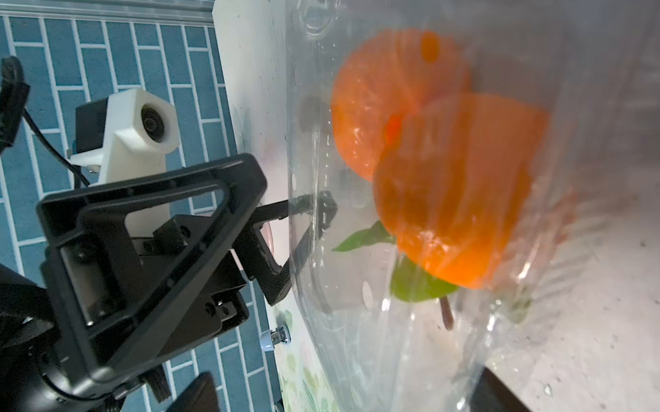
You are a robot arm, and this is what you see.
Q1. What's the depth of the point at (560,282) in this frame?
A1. The point at (560,282) sits about 131 millimeters away.

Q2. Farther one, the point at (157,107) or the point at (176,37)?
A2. The point at (176,37), I'd say.

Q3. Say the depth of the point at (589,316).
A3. I'd say 123 millimeters.

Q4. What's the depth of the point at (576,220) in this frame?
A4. The point at (576,220) sits about 121 millimeters away.

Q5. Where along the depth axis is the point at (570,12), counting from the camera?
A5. About 110 millimeters from the camera.

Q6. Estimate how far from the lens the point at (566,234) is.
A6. Approximately 125 millimeters.

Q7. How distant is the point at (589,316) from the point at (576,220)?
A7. Approximately 34 millimeters.

